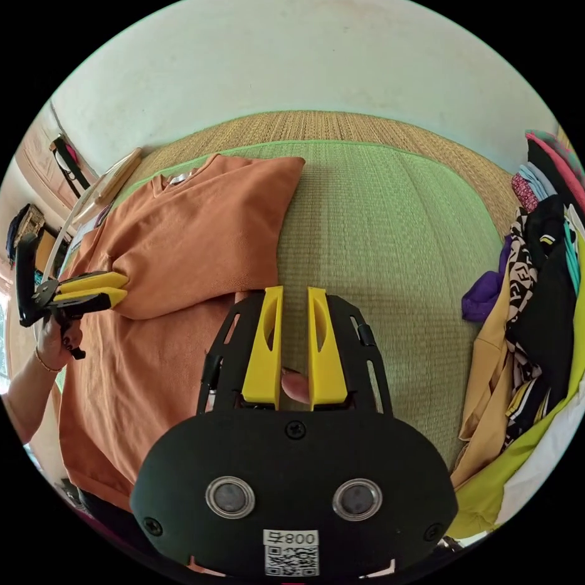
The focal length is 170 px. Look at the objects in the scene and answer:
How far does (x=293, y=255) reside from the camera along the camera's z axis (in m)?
0.216

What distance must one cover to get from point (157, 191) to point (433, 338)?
0.580 meters

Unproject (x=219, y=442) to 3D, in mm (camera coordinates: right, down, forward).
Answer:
(-23, 46, 39)

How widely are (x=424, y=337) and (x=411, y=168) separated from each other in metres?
0.340

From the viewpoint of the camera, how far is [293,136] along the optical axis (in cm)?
33.0

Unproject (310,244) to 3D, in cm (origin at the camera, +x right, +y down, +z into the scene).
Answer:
(2.3, -6.2, 21.9)

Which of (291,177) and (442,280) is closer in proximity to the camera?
(442,280)

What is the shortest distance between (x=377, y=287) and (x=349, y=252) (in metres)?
0.054

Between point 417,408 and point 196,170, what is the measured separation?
559 millimetres

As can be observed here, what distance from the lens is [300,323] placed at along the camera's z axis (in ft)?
0.609

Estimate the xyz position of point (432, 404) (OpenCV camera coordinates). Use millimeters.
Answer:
(158, 126, 134)

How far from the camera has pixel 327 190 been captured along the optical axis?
0.250 metres

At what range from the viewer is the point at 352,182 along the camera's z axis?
25.2cm

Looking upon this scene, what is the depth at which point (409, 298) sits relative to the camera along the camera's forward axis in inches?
7.01

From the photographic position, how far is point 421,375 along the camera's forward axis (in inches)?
5.82

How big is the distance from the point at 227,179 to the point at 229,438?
0.313m

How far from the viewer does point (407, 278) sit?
186 mm

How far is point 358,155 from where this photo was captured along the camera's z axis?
28.1 centimetres

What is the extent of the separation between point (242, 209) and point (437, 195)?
13.59 inches

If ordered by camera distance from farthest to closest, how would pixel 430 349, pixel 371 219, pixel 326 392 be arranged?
pixel 371 219 > pixel 430 349 > pixel 326 392

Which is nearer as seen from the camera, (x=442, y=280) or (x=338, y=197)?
(x=442, y=280)

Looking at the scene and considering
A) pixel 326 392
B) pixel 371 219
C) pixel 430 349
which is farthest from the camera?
pixel 371 219

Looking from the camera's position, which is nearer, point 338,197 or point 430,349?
point 430,349
